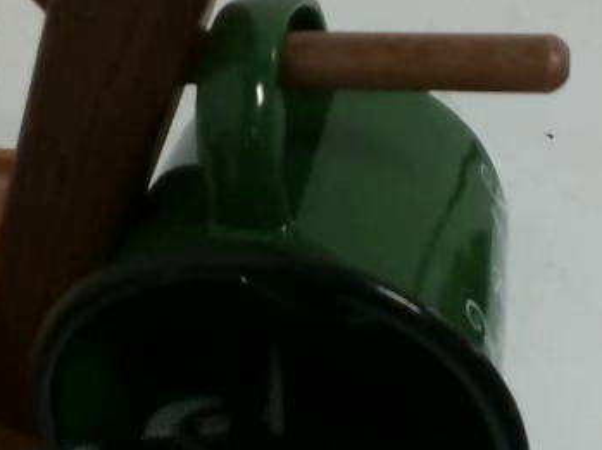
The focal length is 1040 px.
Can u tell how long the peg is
0.045 m.
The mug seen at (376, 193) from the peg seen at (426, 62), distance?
0.030 m
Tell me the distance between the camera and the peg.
About 0.161 m.
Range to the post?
I'd say 0.170 m.
